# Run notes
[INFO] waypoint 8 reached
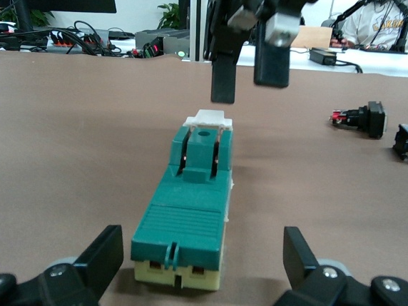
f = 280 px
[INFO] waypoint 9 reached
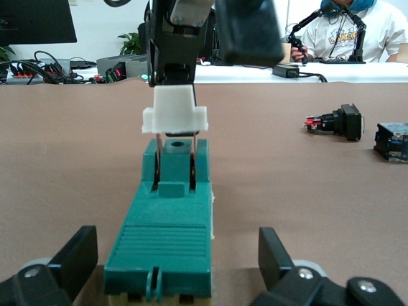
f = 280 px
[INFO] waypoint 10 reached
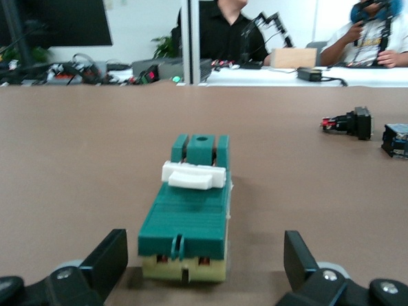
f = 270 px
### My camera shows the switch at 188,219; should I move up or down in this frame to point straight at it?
Up.

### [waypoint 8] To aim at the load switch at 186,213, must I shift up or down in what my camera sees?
Up.

